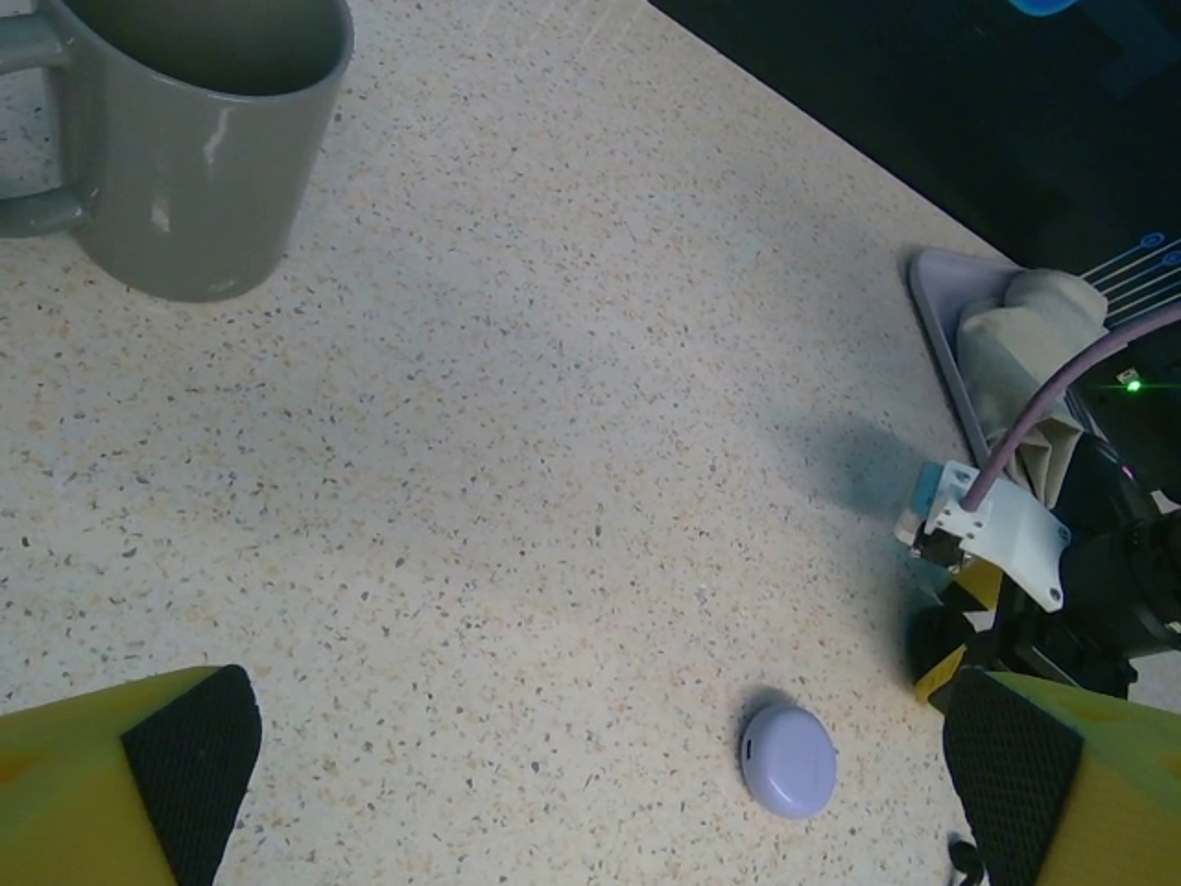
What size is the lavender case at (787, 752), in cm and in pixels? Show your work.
Actual span ≈ 4.9 cm
Edge pixels: (787, 704), (787, 818)
Span in pixels = 818 - 704 = 114 px
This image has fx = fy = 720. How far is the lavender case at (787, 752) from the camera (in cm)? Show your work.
Distance from the camera = focal length * actual span / span in pixels = 720 * 4.9 / 114 = 30.9 cm
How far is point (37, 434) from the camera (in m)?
0.238
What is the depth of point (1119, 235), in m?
0.645
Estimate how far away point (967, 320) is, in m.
0.547
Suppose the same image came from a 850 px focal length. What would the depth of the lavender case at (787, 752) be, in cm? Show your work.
Distance from the camera = focal length * actual span / span in pixels = 850 * 4.9 / 114 = 36.5 cm
